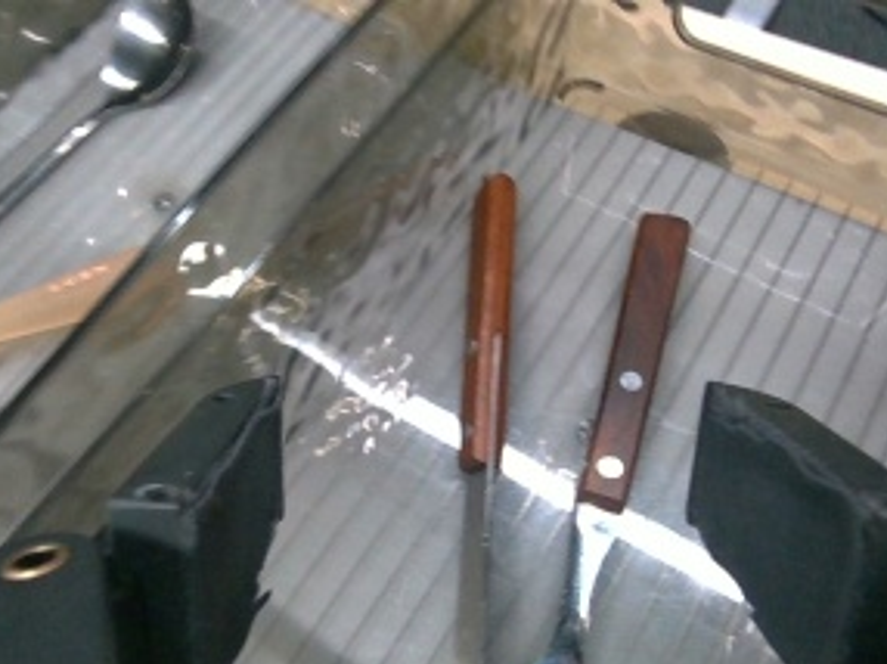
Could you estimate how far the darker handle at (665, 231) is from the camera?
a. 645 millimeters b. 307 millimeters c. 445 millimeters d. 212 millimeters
d

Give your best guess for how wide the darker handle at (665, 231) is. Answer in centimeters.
1.4 centimeters

